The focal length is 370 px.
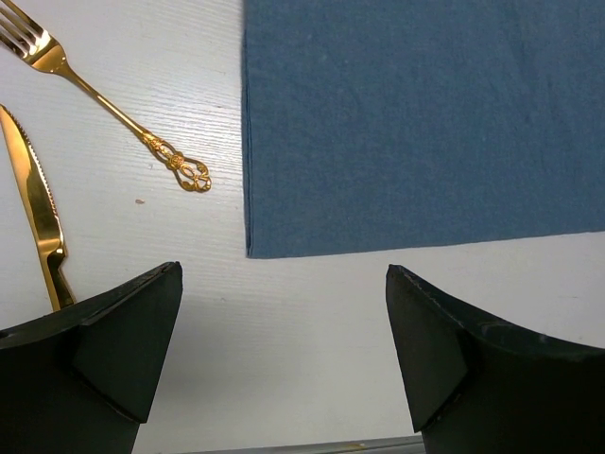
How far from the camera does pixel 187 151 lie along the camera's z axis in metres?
0.304

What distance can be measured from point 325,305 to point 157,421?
0.173 meters

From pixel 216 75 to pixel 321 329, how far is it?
0.797 ft

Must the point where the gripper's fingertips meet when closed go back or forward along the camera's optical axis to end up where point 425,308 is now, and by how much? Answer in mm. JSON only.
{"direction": "back", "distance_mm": 47}

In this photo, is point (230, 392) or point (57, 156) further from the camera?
point (230, 392)

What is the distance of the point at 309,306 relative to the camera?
13.46 inches

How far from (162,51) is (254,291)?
0.693ft

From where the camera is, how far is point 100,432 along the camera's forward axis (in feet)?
0.297

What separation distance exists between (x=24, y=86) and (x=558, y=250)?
55.2 cm

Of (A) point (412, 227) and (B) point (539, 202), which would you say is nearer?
(A) point (412, 227)

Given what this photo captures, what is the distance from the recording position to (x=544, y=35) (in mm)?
411

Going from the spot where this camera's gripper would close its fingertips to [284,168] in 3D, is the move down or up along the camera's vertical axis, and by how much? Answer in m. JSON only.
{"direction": "up", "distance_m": 0.071}

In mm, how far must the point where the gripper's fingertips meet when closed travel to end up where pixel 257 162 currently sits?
189

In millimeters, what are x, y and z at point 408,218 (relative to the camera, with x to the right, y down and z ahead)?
(113, -12, 369)

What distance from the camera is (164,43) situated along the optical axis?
294 millimetres

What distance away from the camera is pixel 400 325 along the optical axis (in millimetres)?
127

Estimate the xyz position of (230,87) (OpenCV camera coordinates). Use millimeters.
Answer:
(-55, -121, 312)

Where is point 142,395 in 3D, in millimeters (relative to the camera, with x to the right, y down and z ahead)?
(-47, 51, 114)

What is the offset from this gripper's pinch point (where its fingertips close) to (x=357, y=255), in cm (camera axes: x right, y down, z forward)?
(6.5, 0.7, 20.6)

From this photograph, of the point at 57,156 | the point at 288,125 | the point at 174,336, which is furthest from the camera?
the point at 288,125

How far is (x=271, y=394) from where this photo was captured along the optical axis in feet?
1.096

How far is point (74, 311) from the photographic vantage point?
0.093 metres

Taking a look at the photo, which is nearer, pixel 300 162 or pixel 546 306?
pixel 300 162

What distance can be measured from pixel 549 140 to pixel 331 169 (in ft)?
0.901

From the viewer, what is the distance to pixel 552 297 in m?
0.436

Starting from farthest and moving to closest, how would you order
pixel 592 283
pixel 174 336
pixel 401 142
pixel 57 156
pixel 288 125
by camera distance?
pixel 592 283 > pixel 401 142 > pixel 288 125 > pixel 174 336 > pixel 57 156

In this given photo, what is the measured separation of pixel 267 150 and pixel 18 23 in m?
0.200
